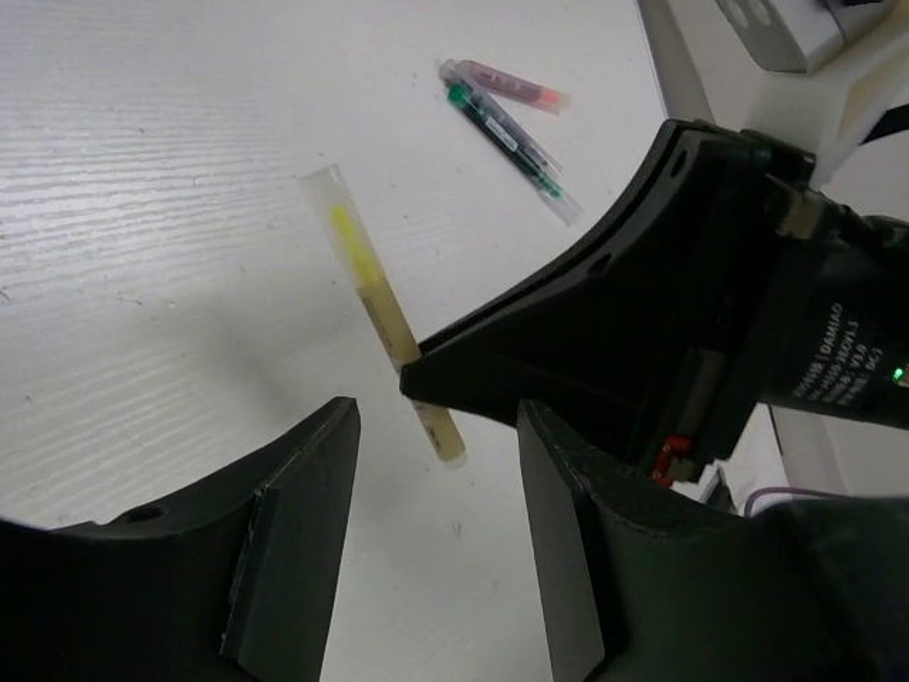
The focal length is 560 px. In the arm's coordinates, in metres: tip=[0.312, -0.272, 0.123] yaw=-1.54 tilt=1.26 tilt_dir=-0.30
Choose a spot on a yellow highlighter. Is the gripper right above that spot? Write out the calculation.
Yellow highlighter: at (436, 418)
Where the gripper would land: (250, 434)
Gap right in the picture ≈ 0.035 m
Gap up in the picture ≈ 0.003 m
Picture right, in the arm's axes = (cos(yaw), sin(yaw)) = (cos(-1.54), sin(-1.54)) = (0.031, -1.000)
Picture up, in the arm's axes = (-sin(yaw), cos(yaw)) = (1.000, 0.031)
Move = gap right · picture right + gap up · picture up = 0.035 · (0.031, -1.000) + 0.003 · (1.000, 0.031) = (0.004, -0.035) m
Target = tip + move = (0.312, -0.272) + (0.004, -0.035) = (0.316, -0.307) m
Length of the move = √(0.004² + (-0.035)²) = 0.035 m
Lined up (within 0.02 m)? 0.035 ≥ 0.02, so no
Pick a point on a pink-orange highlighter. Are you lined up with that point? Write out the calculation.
Pink-orange highlighter: at (550, 100)
Where the gripper would land: (250, 434)
Gap right in the picture ≈ 0.207 m
Gap up in the picture ≈ 0.260 m
Picture right, in the arm's axes = (cos(yaw), sin(yaw)) = (cos(-1.54), sin(-1.54)) = (0.031, -1.000)
Picture up, in the arm's axes = (-sin(yaw), cos(yaw)) = (1.000, 0.031)
Move = gap right · picture right + gap up · picture up = 0.207 · (0.031, -1.000) + 0.260 · (1.000, 0.031) = (0.266, -0.199) m
Target = tip + move = (0.312, -0.272) + (0.266, -0.199) = (0.578, -0.471) m
Length of the move = √(0.266² + (-0.199)²) = 0.332 m
Lined up (within 0.02 m)? 0.332 ≥ 0.02, so no
